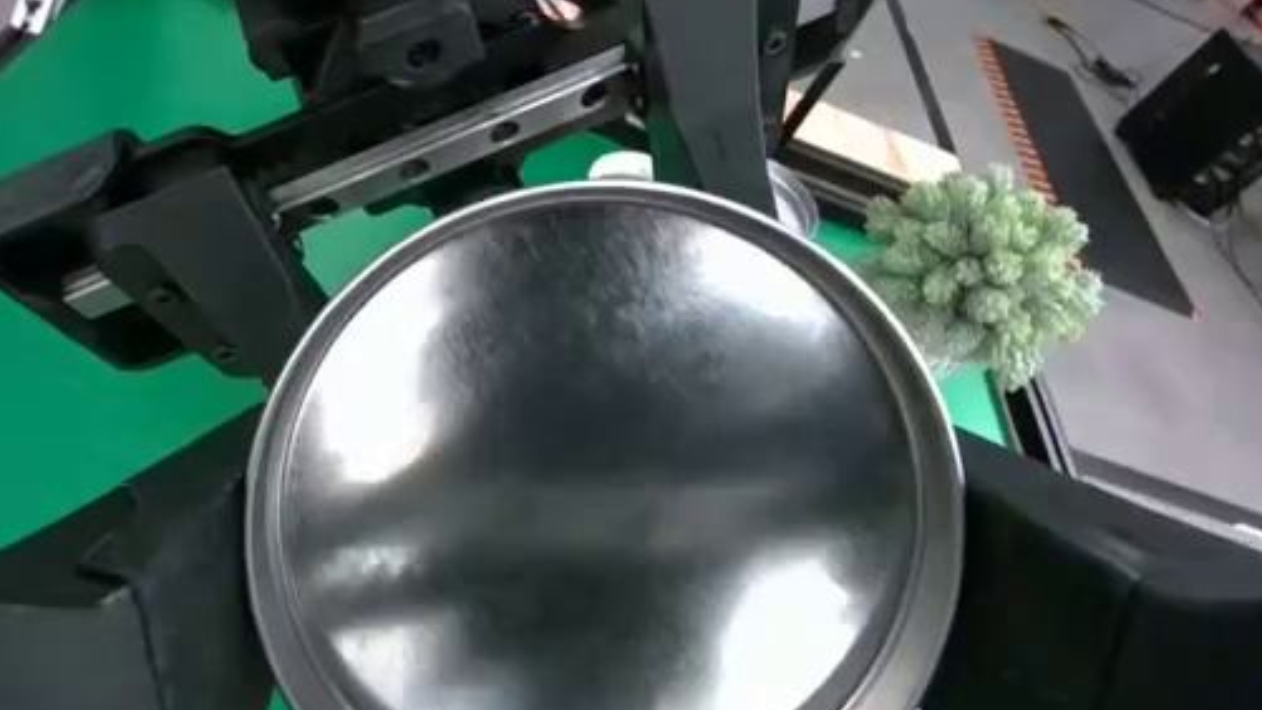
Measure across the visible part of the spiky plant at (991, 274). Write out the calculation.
True span ≈ 12.7 cm
Edges: (919, 181), (1047, 346)
Apparent span = sqrt((1047 - 919)^2 + (346 - 181)^2) = 209 px
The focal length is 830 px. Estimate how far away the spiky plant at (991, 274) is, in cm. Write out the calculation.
Depth = focal length * true span / apparent span = 830 * 12.7 / 209 = 50.4 cm
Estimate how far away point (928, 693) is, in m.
0.08
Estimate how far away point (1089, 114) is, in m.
3.30
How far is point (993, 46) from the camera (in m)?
3.42
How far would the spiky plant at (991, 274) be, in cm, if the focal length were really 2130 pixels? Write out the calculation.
Depth = focal length * true span / apparent span = 2130 * 12.7 / 209 = 129.4 cm
